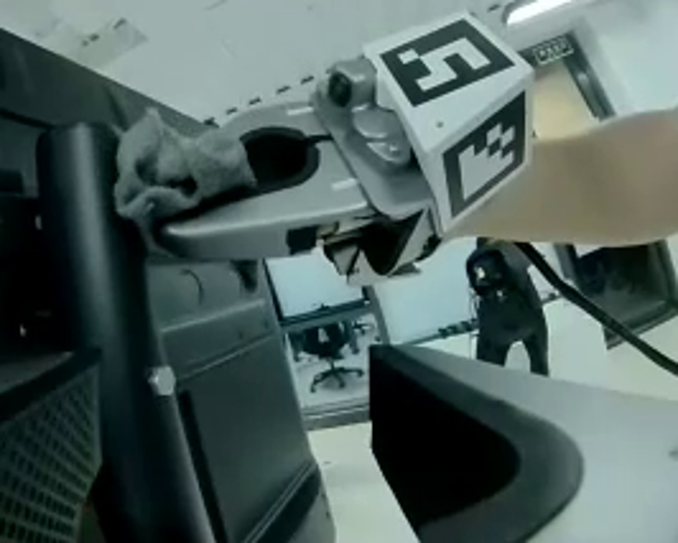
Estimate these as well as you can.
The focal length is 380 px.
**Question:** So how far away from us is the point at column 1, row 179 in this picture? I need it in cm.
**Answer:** 15

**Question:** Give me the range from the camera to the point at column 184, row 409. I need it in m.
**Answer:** 0.37

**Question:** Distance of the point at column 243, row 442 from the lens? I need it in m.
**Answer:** 0.45

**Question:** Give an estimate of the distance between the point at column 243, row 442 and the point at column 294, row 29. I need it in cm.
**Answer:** 255

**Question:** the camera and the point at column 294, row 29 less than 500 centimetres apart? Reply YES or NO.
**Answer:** YES

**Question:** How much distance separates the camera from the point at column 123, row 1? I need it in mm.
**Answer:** 1119

